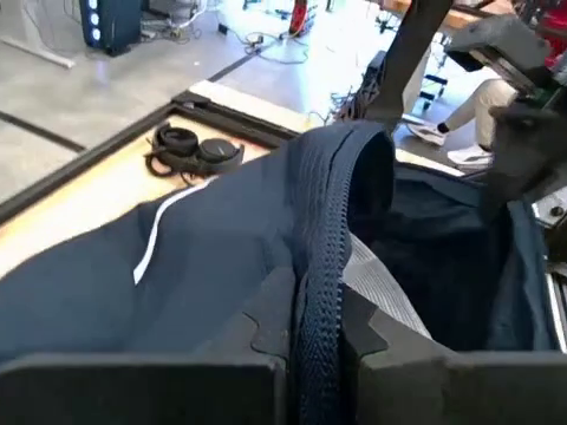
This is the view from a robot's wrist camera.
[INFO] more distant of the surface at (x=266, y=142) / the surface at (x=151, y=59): the surface at (x=151, y=59)
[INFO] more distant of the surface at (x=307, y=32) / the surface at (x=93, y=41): the surface at (x=307, y=32)
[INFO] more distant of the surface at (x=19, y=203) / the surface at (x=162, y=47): the surface at (x=162, y=47)
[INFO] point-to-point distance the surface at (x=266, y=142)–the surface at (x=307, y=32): 4.2 metres
